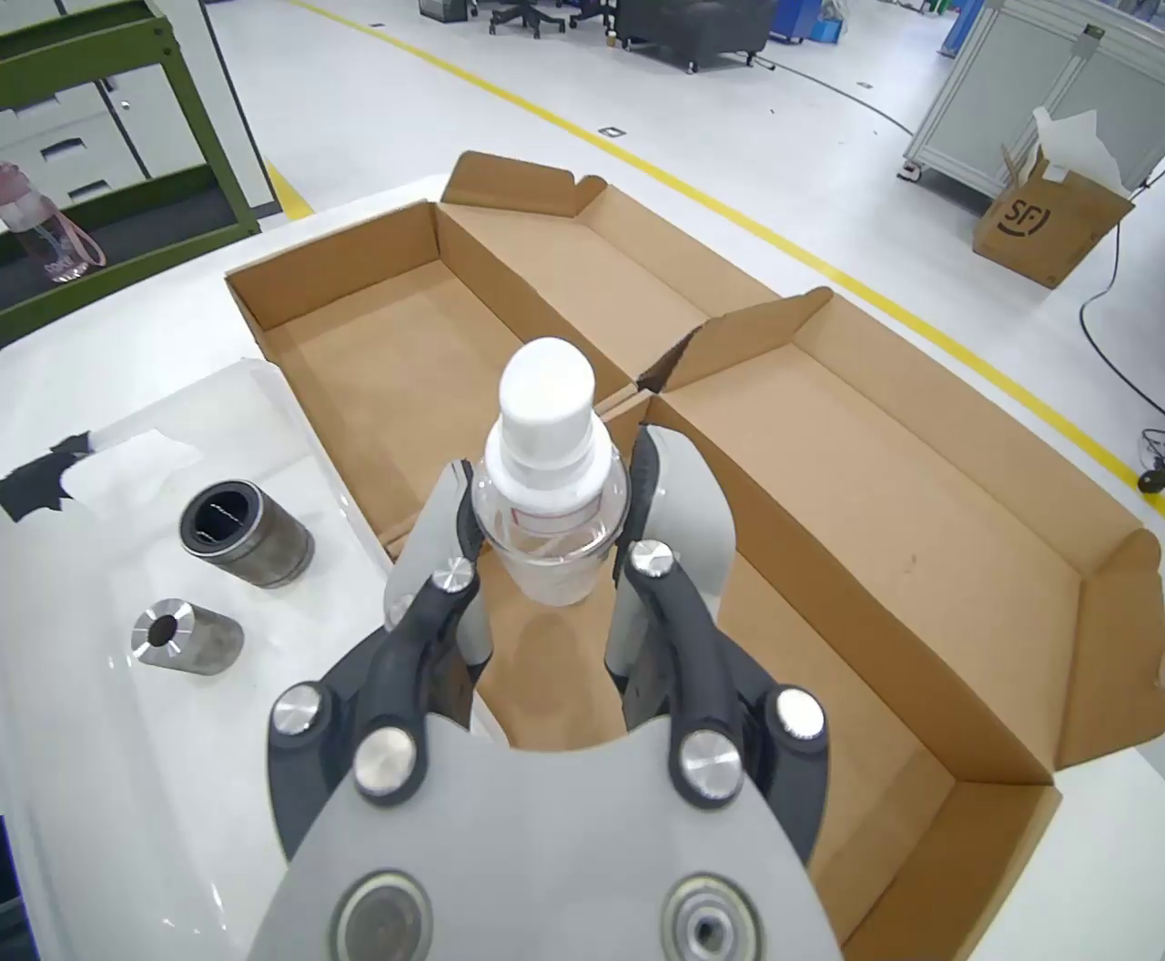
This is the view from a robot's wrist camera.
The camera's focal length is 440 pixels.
Sweeping your eyes across this photo in one direction, from which side, left or right, should you start so that the white cap near (546, 428) is seen before the smaller silver cylinder near (187, 637)?
Answer: Right.
Pick the item nearer the photo's left edge: the white cap near (546, 428) or the smaller silver cylinder near (187, 637)?
Answer: The smaller silver cylinder.
Scanning the photo bottom row first and moving up, which gets encountered earlier, the smaller silver cylinder near (187, 637) or the white cap near (546, 428)?
Answer: The smaller silver cylinder.
If the smaller silver cylinder near (187, 637) and the white cap near (546, 428) were towed in a line straight toward the camera, would the smaller silver cylinder near (187, 637) be in front?
Answer: No.
If the picture were flipped upside down, would the white cap near (546, 428) be above the smaller silver cylinder near (187, 637)?
Answer: No.
